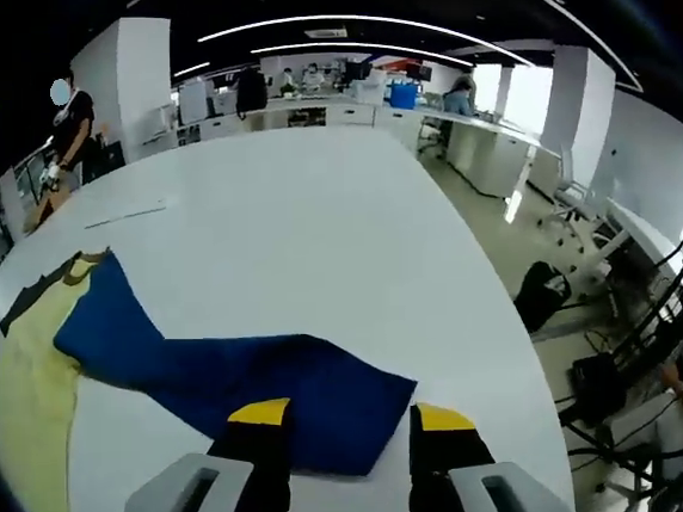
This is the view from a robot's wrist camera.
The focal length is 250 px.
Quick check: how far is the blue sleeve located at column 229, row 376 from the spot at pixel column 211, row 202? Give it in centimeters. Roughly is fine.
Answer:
32 centimeters
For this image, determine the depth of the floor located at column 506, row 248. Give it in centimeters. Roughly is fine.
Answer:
163 centimeters
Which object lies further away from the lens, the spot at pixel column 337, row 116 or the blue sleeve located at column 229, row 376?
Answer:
the spot at pixel column 337, row 116
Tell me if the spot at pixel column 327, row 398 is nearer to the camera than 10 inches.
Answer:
yes
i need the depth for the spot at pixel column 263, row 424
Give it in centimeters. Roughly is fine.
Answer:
7 centimeters
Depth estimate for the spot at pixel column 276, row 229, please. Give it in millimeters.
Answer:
298 millimeters
